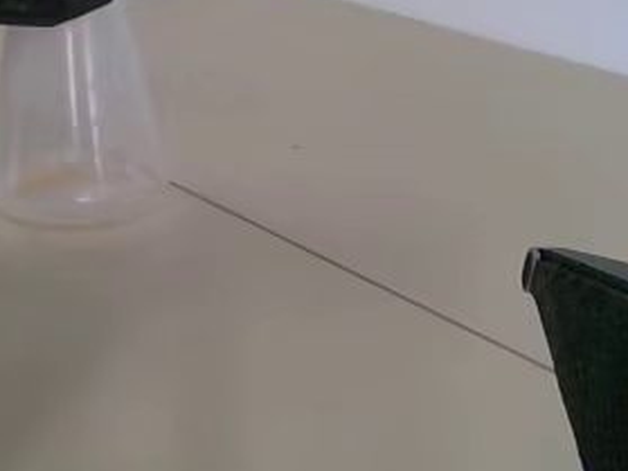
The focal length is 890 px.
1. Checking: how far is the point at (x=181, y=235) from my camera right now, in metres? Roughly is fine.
I'd say 0.37 metres.
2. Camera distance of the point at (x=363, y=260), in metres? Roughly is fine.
0.37 metres, roughly.
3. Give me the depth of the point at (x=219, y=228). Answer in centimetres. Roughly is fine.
I'd estimate 38 centimetres.
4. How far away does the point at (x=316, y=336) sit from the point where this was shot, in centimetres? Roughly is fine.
It's about 32 centimetres away.
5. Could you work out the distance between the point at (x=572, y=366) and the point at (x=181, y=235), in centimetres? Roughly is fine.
I get 29 centimetres.
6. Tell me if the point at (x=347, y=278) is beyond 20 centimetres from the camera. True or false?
true
